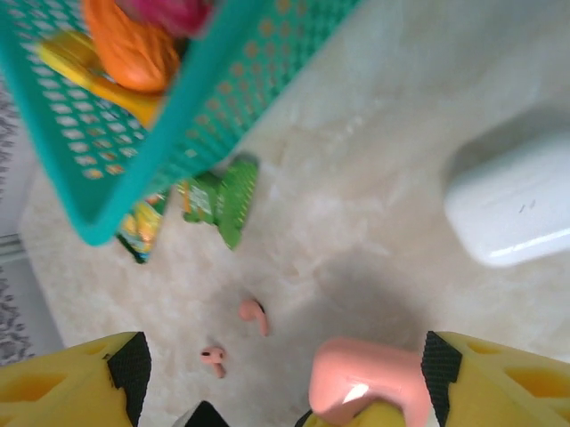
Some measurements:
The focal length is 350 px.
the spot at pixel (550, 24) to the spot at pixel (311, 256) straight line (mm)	166
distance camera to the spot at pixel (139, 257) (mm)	341
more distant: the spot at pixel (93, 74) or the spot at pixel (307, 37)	spot at pixel (93, 74)
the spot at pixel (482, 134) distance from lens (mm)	159
